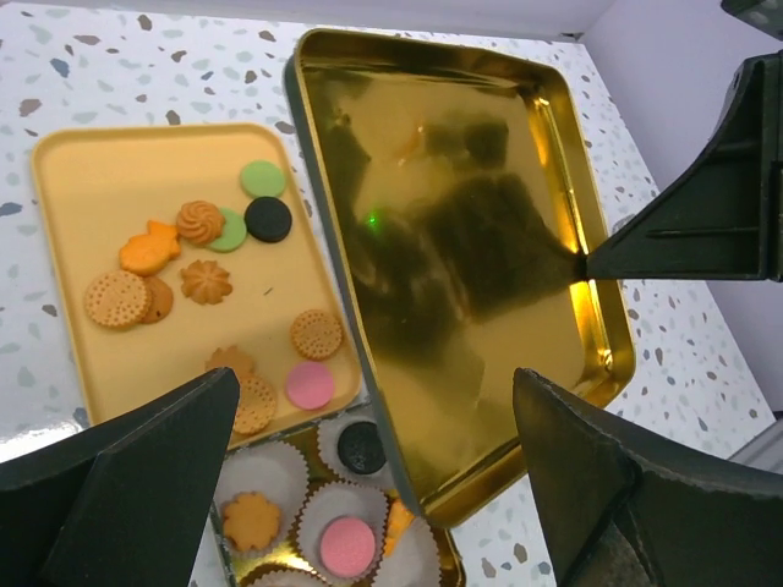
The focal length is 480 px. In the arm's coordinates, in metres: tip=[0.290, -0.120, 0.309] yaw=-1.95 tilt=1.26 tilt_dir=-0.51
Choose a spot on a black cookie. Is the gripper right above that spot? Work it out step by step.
Black cookie: pixel (360, 449)
Where the gripper would land: (370, 377)
Offset right in the image ≈ 0.093 m, ignoring height (the point only appears left of the landing spot because of the viewpoint)
Offset up in the image ≈ 0.004 m
Image right, in the arm's axes = (cos(yaw), sin(yaw)) = (cos(-1.95), sin(-1.95)) = (-0.370, -0.929)
Image up, in the arm's axes = (-sin(yaw), cos(yaw)) = (0.929, -0.370)
Move = offset right × image right + offset up × image up = 0.093 × (-0.370, -0.929) + 0.004 × (0.929, -0.370) = (-0.031, -0.088) m
Goal = tip + move = (0.290, -0.120) + (-0.031, -0.088) = (0.259, -0.208) m
Distance to move = √((-0.031)² + (-0.088)²) = 0.093 m
Lined up (within 0.02 m)? 0.093 ≥ 0.02, so no
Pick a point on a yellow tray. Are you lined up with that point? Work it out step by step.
Yellow tray: pixel (110, 180)
Where the gripper would land: (370, 377)
Offset right in the image ≈ -0.149 m
Offset up in the image ≈ 0.225 m
Image right, in the arm's axes = (cos(yaw), sin(yaw)) = (cos(-1.95), sin(-1.95)) = (-0.370, -0.929)
Image up, in the arm's axes = (-sin(yaw), cos(yaw)) = (0.929, -0.370)
Move = offset right × image right + offset up × image up = -0.149 × (-0.370, -0.929) + 0.225 × (0.929, -0.370) = (0.264, 0.055) m
Goal = tip + move = (0.290, -0.120) + (0.264, 0.055) = (0.554, -0.065) m
Distance to move = √(0.264² + 0.055²) = 0.270 m
Lined up (within 0.02 m)? 0.270 ≥ 0.02, so no
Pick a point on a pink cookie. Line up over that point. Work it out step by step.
Pink cookie: pixel (349, 538)
Where the gripper would land: (370, 377)
Offset right in the image ≈ 0.085 m, ignoring height (the point only appears left of the landing spot because of the viewpoint)
Offset up in the image ≈ -0.067 m
Image right, in the arm's axes = (cos(yaw), sin(yaw)) = (cos(-1.95), sin(-1.95)) = (-0.370, -0.929)
Image up, in the arm's axes = (-sin(yaw), cos(yaw)) = (0.929, -0.370)
Move = offset right × image right + offset up × image up = 0.085 × (-0.370, -0.929) + (-0.067) × (0.929, -0.370) = (-0.094, -0.054) m
Goal = tip + move = (0.290, -0.120) + (-0.094, -0.054) = (0.196, -0.174) m
Distance to move = √((-0.094)² + (-0.054)²) = 0.108 m
Already lined up (within 0.02 m)? 0.108 ≥ 0.02, so no
